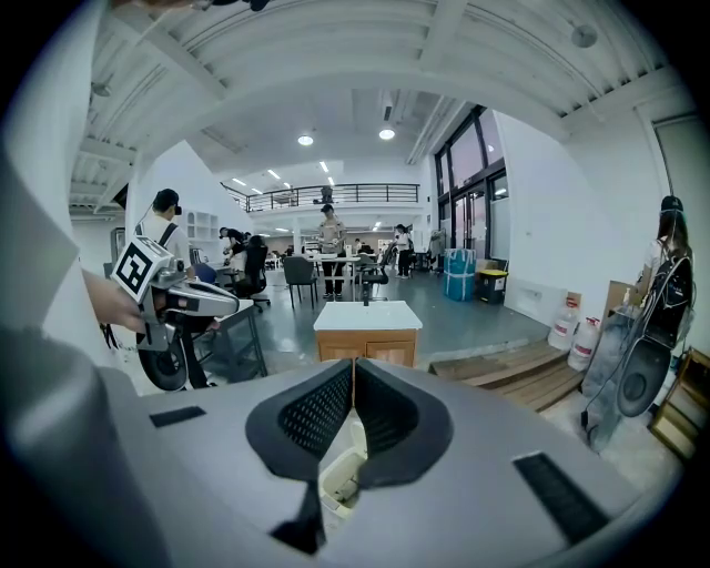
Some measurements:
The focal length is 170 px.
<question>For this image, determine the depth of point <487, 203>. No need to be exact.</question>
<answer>306 cm</answer>
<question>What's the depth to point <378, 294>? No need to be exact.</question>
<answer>326 cm</answer>
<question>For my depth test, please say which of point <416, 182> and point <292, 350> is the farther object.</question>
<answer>point <416, 182></answer>
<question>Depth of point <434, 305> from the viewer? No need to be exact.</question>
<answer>256 cm</answer>
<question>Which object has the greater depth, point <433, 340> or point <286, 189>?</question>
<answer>point <286, 189></answer>
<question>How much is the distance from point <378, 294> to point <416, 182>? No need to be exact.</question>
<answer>576 cm</answer>
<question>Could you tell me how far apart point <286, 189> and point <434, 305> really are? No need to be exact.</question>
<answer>756 cm</answer>
